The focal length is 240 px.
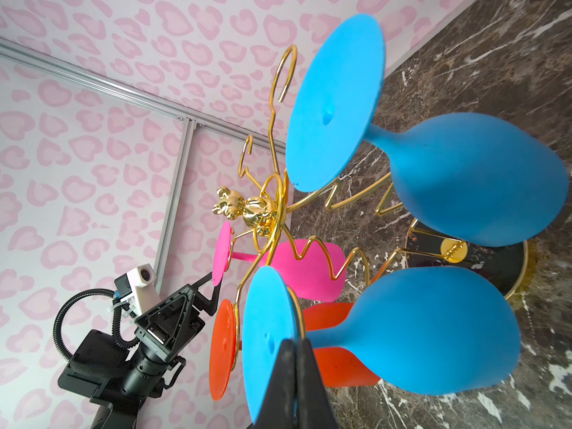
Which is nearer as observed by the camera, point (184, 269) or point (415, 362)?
point (415, 362)

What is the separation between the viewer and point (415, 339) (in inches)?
4.99

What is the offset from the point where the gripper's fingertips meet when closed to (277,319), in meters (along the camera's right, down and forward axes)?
(-0.006, -0.006, 0.016)

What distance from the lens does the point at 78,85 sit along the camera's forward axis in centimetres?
72.4

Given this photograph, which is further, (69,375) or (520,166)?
(69,375)

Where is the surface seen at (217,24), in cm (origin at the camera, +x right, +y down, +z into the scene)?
(-15.0, -39.0, 53.2)

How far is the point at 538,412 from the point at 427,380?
9.45 inches

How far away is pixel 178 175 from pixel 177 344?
56.0 cm

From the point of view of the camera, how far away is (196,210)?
0.809 metres

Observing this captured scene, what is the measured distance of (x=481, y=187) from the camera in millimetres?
136

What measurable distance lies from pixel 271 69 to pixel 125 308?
584 millimetres

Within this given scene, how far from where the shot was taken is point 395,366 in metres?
0.127

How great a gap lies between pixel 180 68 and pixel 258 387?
0.760m

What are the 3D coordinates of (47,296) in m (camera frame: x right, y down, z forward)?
(-0.607, 0.196, 0.631)

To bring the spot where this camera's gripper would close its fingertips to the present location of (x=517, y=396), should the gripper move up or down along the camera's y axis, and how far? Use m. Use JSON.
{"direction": "down", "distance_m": 0.134}

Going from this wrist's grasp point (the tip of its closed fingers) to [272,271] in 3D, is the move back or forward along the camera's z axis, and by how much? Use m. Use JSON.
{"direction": "forward", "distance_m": 0.031}

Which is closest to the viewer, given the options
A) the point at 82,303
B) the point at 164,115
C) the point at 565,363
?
the point at 565,363

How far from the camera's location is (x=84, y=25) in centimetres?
58.3

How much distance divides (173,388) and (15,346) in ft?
1.264

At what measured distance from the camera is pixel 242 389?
2.547 ft

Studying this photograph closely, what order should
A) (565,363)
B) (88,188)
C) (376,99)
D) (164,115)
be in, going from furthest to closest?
(164,115)
(88,188)
(565,363)
(376,99)

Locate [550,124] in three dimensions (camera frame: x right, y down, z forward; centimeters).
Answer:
(30.5, -9.7, 26.7)

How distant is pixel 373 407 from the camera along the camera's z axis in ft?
1.357

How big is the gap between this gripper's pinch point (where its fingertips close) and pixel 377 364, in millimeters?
65

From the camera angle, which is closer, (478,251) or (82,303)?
(478,251)

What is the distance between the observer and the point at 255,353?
13.1 cm

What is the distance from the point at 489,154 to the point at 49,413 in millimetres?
960
